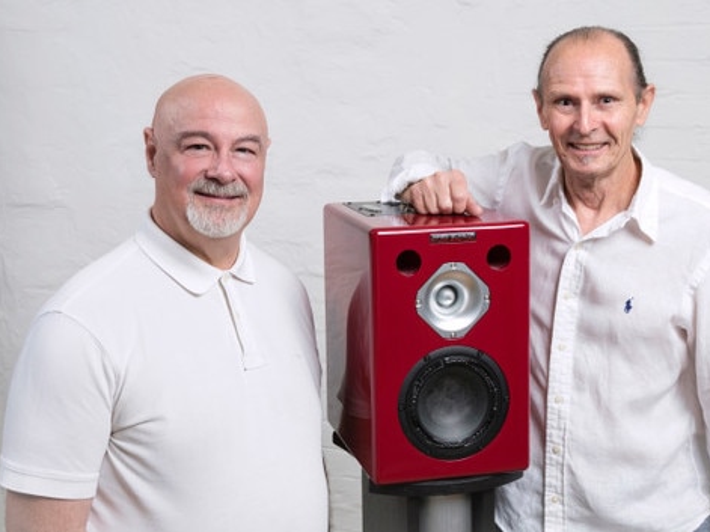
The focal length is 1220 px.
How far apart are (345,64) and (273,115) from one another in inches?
7.4

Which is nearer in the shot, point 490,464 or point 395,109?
point 490,464

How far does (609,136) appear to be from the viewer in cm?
158

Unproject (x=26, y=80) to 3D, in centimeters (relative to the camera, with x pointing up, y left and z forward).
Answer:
(40, 71, 266)

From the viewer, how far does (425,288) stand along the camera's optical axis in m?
1.46

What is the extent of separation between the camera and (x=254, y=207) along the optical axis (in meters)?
1.55

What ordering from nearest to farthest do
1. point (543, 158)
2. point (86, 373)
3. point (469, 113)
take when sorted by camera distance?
point (86, 373), point (543, 158), point (469, 113)

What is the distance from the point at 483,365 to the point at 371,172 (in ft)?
3.61

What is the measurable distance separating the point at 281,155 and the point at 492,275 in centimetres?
116

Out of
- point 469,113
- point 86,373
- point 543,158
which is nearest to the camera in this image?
point 86,373

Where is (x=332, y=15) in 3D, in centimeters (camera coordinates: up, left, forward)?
(51, 5, 251)

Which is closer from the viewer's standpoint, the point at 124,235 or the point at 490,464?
the point at 490,464

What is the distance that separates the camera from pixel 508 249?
4.87 ft

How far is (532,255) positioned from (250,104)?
44 centimetres

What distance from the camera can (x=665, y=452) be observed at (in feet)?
5.30

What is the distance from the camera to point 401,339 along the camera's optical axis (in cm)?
147

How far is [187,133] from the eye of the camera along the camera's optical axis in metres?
1.51

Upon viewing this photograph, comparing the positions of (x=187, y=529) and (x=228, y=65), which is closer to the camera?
(x=187, y=529)

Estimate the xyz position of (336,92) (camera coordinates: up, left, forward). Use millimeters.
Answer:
(359, 37, 2530)

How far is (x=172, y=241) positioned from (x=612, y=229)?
57 cm

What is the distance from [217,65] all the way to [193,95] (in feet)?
3.53

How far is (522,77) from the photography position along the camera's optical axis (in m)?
2.45

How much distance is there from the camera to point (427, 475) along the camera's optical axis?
151cm
